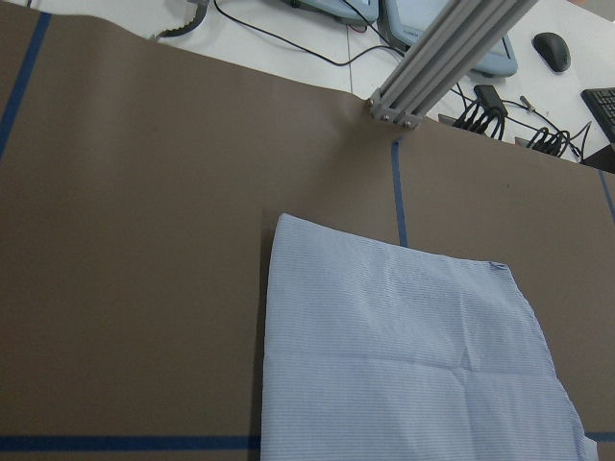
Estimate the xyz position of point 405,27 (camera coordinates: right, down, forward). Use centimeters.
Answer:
(18.1, -38.1, 82.6)

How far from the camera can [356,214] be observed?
0.499 m

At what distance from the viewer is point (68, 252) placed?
14.50 inches

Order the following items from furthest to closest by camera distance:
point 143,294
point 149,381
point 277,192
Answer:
point 277,192 → point 143,294 → point 149,381

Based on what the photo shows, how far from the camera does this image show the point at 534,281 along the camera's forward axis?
0.557 m

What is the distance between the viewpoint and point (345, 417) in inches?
15.22

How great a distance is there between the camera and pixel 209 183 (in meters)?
0.446

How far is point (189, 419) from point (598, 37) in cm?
141.8

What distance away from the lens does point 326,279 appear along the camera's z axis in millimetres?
447

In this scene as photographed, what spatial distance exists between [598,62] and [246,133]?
1.094 metres

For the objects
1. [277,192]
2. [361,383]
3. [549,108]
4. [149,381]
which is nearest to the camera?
[149,381]

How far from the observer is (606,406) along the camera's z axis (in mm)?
510

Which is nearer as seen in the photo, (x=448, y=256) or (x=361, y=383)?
(x=361, y=383)

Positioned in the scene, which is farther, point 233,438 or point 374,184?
point 374,184

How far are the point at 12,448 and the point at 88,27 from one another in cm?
40.3

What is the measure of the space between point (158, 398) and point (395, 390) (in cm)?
21.1

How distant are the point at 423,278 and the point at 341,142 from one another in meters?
0.186

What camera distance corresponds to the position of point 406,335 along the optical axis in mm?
451

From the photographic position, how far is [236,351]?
385mm

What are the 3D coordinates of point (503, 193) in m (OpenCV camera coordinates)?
(0.265, -0.054, 0.608)

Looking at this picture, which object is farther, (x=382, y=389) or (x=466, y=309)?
(x=466, y=309)

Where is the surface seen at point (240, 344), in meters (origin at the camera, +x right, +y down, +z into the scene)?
(-0.058, 0.097, 0.389)

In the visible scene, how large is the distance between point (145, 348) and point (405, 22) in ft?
2.469
